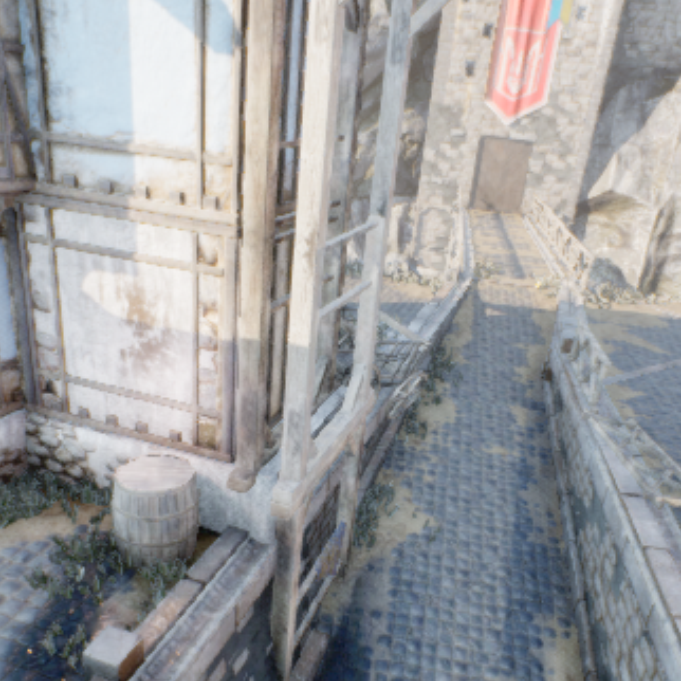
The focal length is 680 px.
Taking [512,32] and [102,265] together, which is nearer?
[102,265]

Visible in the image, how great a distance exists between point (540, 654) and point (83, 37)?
10690 mm

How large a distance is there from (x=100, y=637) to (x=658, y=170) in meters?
39.6

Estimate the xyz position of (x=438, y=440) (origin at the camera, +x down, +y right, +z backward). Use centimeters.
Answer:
(242, 230, -1553)

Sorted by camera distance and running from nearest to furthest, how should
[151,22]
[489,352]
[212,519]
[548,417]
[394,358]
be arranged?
[151,22], [212,519], [394,358], [548,417], [489,352]

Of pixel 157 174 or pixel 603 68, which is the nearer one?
pixel 157 174

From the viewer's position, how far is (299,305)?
747cm

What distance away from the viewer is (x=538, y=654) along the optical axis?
10.6m

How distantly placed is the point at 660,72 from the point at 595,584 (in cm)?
3747

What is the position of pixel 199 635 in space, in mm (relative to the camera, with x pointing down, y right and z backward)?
(3162, -1492, -6877)

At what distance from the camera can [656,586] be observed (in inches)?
328

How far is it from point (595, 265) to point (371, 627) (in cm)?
3282

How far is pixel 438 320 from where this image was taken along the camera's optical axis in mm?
18829

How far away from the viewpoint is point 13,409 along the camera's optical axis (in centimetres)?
930

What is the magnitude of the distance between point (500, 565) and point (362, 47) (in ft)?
29.3

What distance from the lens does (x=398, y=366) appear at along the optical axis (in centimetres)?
1295

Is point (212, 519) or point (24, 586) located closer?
point (24, 586)

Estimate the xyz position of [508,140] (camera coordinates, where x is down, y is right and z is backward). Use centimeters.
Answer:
(-1092, 949, -3961)

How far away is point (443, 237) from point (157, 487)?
117 feet

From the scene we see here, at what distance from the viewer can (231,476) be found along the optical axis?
26.6 ft

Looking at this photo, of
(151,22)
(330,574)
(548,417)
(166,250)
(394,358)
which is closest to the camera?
(151,22)

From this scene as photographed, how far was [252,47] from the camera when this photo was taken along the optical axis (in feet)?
22.6

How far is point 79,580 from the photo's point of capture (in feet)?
24.9
